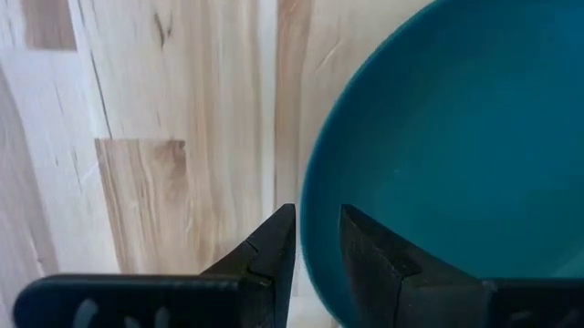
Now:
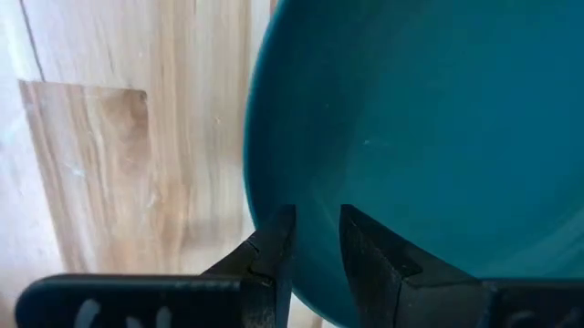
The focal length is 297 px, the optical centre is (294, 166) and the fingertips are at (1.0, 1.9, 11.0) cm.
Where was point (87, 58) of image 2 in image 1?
[141, 120]
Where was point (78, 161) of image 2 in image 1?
[134, 196]
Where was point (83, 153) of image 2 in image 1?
[138, 190]
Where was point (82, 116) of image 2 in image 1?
[137, 162]
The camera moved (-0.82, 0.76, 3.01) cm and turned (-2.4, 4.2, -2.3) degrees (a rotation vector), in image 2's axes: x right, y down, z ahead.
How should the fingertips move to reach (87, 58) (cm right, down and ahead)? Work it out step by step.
Same point in image 1: (141, 120)
Lens distortion: small
With the camera's turn undone = (141, 120) rotated by (2.4, -4.2, 2.3) degrees = (113, 98)
Parallax in y = 98 − 58 = 40 px
Pixels from centre = 98 − 166 = -68 px
Depth = (focal length × move down − pixels from centre × move ahead) / parallax = (297 × 0.76 − (-68) × 3.01) / 40 = (225.72 − (-204.68)) / 40 = 430.4 / 40 = 10.8 cm
Right of the camera = (x − centre x) × depth / focal length = (87 − 294) × 10.8 / 297 = -7.5 cm
Down from the camera = (y − centre y) × depth / focal length = (58 − 166) × 10.8 / 297 = -3.9 cm
From the fingertips = (right, down, depth) − fingertips = (-7.5, -3.9, 10.8) − (1.0, 1.9, 11.0) = (-8.5, -5.8, -0.2) cm
Is that point where the fingertips would close? no
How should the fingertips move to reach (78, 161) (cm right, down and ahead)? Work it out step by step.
Same point in image 1: (134, 196)
Lens distortion: small
With the camera's turn undone = (134, 196) rotated by (2.4, -4.2, 2.3) degrees = (104, 177)
Parallax in x = 104 − 78 = 26 px
Pixels from centre = 104 − 294 = -190 px
Depth = (focal length × move right − pixels from centre × move ahead) / parallax = (297 × (-0.82) − (-190) × 3.01) / 26 = (-243.54 − (-571.9)) / 26 = 328.36 / 26 = 12.6 cm
Right of the camera = (x − centre x) × depth / focal length = (78 − 294) × 12.6 / 297 = -9.2 cm
Down from the camera = (y − centre y) × depth / focal length = (161 − 166) × 12.6 / 297 = -0.2 cm
From the fingertips = (right, down, depth) − fingertips = (-9.2, -0.2, 12.6) − (1.0, 1.9, 11.0) = (-10.2, -2.1, 1.6) cm
Is that point where the fingertips would close? no
